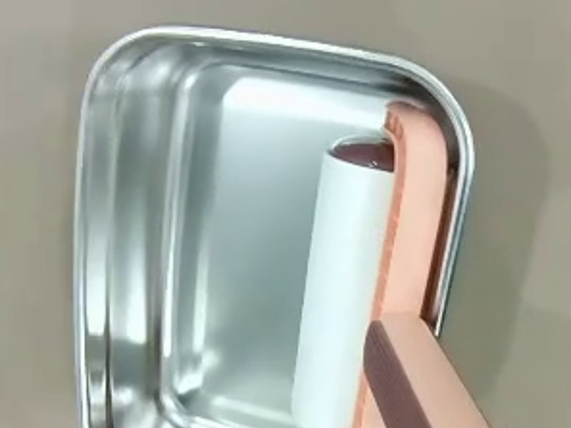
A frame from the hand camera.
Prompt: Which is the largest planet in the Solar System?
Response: Jupiter is the largest planet in the Solar System.

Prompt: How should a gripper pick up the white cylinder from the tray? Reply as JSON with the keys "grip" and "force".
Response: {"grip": "across its curved sides, near the middle", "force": "gentle"}

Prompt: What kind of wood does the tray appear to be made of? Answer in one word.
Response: Metal

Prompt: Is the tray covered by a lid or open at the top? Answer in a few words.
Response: Open at the top

Prompt: What's the 3D distance the white roll near column 341, row 277 to the surface at column 406, row 321?
Response: 3.3 centimetres

Prompt: How far back from the lens is the white roll near column 341, row 277?
Response: 22.3 centimetres

